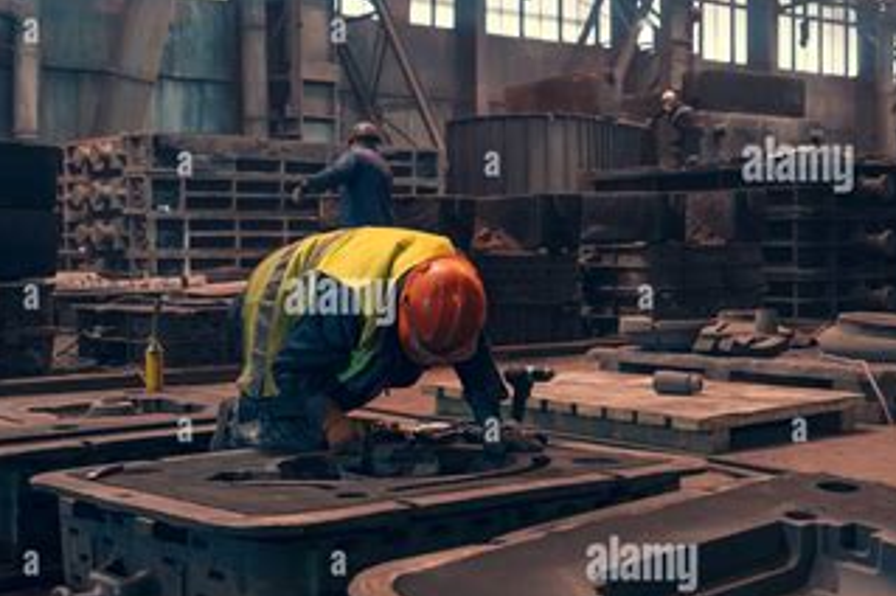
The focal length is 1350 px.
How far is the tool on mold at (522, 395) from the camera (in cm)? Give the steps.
Endpoints: (522, 365), (522, 422)
True size ≈ 21.3 cm
Size in the image = 422 − 365 = 57 px
Depth = focal length × true size / size in the image = 1350 × 21.3 / 57 = 504.5 cm
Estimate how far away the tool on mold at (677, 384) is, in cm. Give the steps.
Endpoints: (650, 382), (703, 384)
True size ≈ 28.8 cm
Size in the image = √((703 − 650)² + (384 − 382)²) = 53 px
Depth = focal length × true size / size in the image = 1350 × 28.8 / 53 = 733.6 cm
